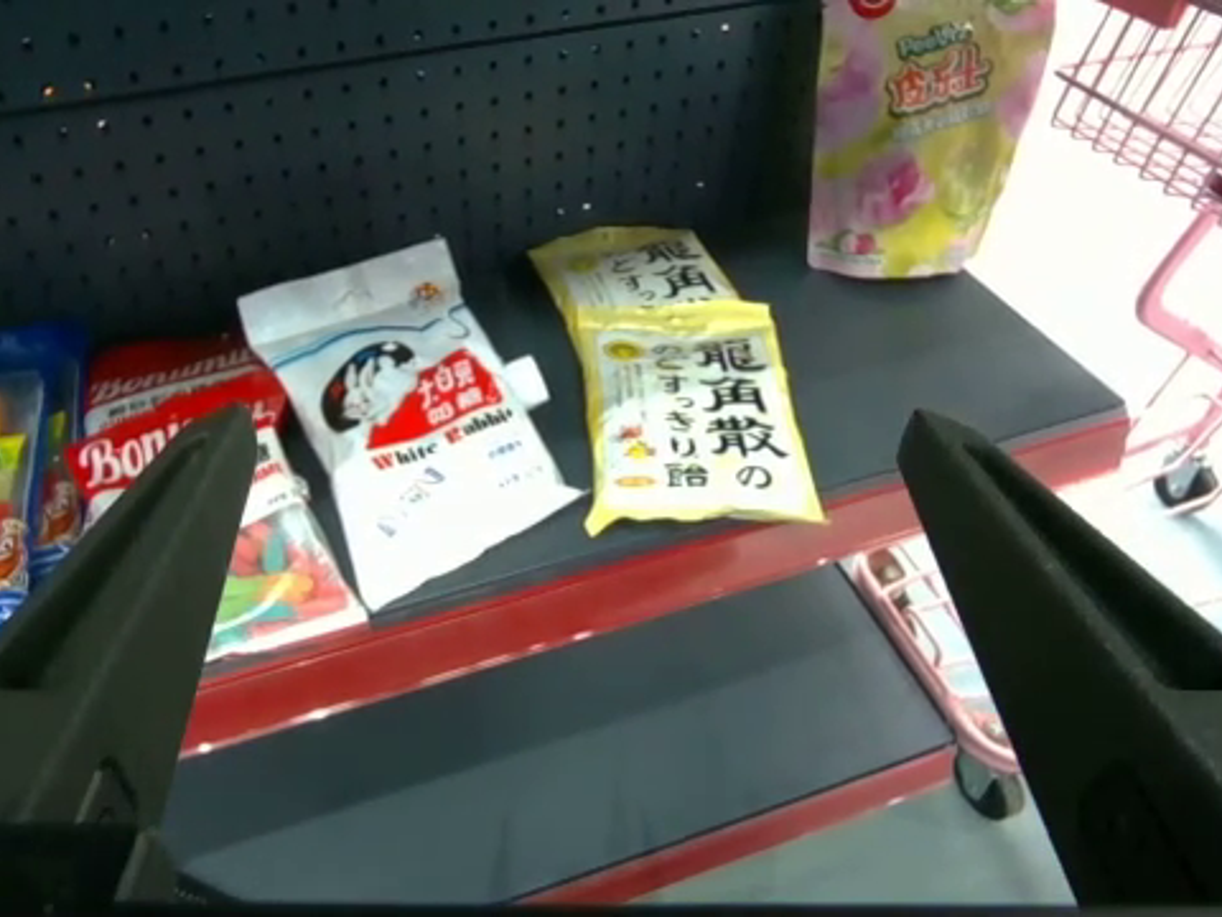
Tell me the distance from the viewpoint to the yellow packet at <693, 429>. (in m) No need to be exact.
about 0.50 meters
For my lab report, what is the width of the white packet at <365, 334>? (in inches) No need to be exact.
about 5 inches
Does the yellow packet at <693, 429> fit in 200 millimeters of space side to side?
yep
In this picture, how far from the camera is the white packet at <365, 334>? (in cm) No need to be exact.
about 52 centimeters
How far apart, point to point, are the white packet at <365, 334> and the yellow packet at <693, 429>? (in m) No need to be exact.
about 0.21 meters
